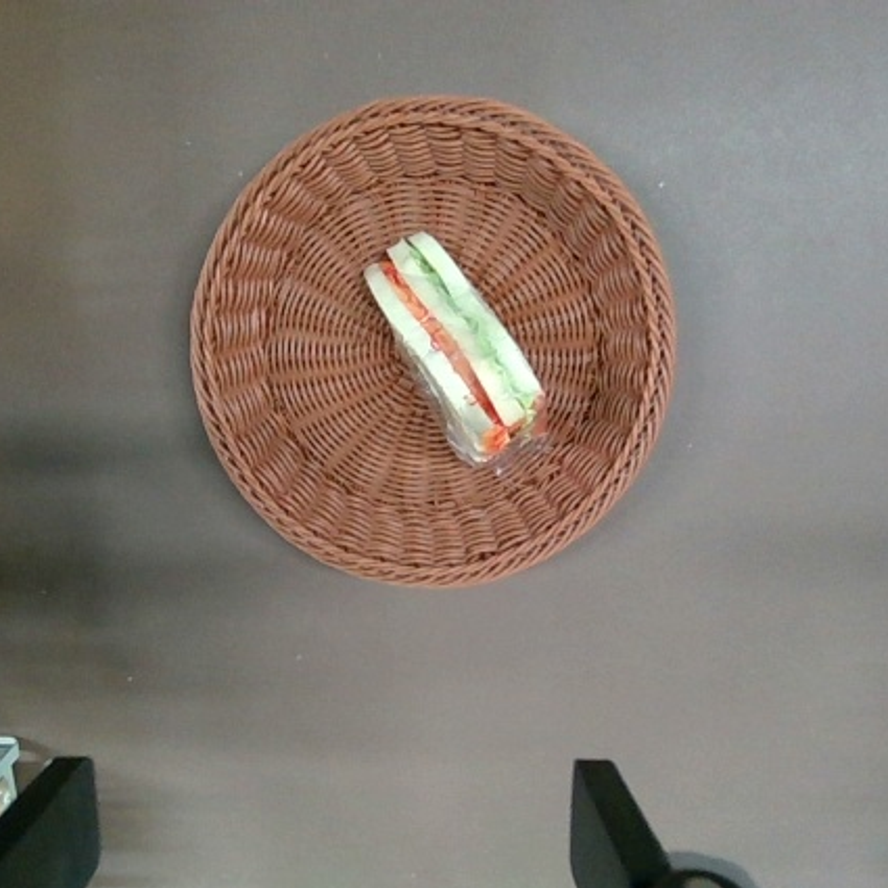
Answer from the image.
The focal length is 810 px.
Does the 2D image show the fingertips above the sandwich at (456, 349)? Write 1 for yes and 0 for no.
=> 0
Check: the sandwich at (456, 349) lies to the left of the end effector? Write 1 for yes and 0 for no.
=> 0
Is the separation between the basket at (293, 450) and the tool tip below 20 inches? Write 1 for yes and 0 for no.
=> 1
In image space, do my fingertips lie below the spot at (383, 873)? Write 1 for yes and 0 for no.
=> 0
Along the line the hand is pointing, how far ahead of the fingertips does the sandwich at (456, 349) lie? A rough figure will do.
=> 12 inches
